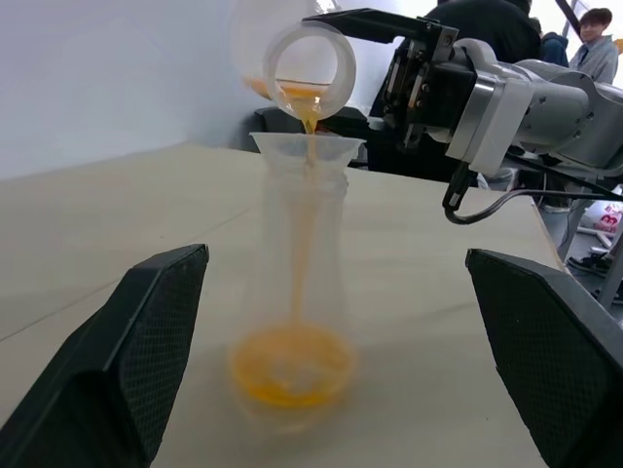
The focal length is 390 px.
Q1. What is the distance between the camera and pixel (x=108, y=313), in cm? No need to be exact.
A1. 6 cm

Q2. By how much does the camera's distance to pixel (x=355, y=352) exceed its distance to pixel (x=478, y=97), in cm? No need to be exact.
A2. 6 cm

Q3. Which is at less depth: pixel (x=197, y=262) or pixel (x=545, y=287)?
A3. pixel (x=545, y=287)

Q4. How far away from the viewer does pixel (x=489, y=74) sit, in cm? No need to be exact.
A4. 21 cm

